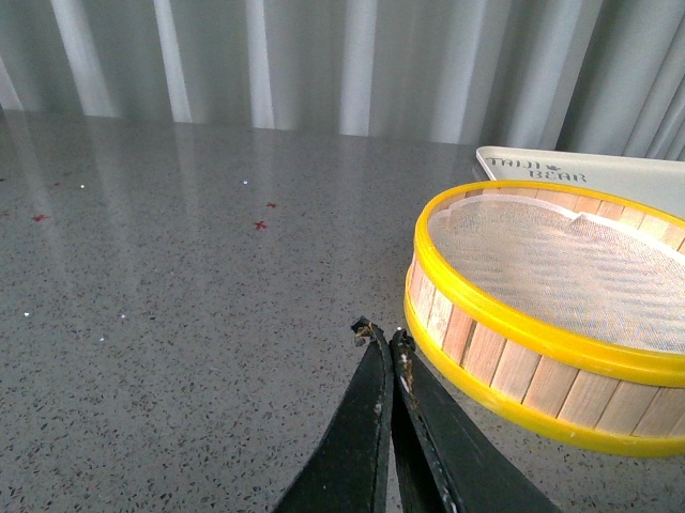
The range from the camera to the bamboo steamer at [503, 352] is 223 millimetres.
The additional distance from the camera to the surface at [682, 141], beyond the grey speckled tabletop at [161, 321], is 387 millimetres.
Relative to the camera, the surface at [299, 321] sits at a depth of 299 millimetres.
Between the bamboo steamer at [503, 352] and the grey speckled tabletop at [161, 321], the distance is 219 millimetres.
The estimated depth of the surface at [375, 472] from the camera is 61 millimetres.
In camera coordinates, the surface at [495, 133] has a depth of 703 millimetres.
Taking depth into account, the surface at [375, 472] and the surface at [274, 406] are 186 millimetres apart.
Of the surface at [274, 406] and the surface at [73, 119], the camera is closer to the surface at [274, 406].
